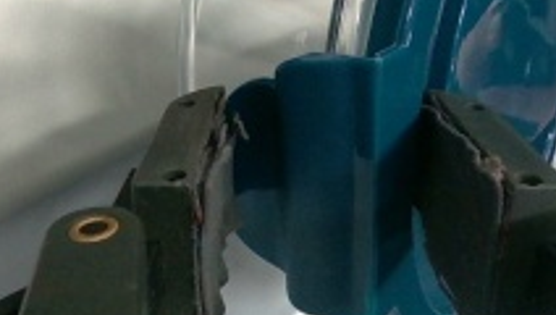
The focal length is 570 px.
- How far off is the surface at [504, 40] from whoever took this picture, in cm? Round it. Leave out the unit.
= 15
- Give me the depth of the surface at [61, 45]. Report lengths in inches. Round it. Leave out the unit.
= 8
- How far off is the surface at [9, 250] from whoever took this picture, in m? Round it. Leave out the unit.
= 0.17
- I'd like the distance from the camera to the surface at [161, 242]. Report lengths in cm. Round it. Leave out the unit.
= 8
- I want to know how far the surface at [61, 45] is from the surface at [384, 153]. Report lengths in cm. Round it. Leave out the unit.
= 15
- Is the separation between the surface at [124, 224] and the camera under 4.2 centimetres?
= nope
